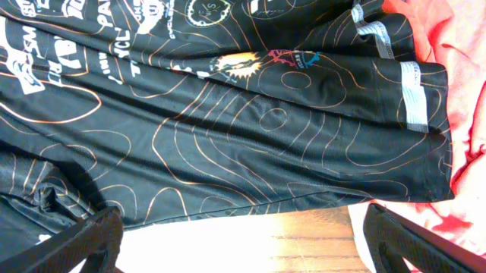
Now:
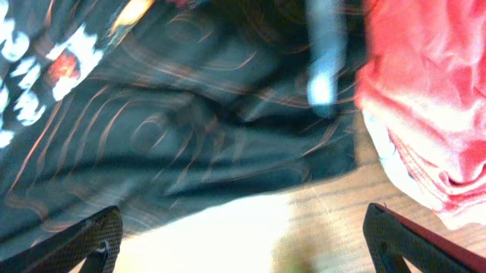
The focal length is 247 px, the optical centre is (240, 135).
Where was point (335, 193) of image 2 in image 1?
[315, 258]
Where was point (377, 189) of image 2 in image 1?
[349, 261]
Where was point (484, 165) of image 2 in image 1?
hidden
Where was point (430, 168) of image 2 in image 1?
hidden
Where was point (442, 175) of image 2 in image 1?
hidden
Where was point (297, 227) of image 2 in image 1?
out of view
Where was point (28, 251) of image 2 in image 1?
on the gripper
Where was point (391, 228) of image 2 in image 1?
on the gripper
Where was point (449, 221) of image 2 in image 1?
out of view
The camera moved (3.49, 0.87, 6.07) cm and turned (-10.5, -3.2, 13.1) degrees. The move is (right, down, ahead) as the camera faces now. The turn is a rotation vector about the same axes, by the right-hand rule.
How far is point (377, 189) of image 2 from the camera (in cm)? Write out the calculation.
In image 1: (349, 261)
Lens distortion: small
With the camera's turn undone = (349, 261) rotated by (10.5, 3.2, -13.1) degrees = (378, 184)
Shift in y = 184 - 189 = -5 px, too small to triangulate
Estimated depth ~ 20.8 cm
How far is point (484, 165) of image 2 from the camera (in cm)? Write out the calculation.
In image 1: hidden, so can't triangulate
Estimated depth ~ 19.9 cm
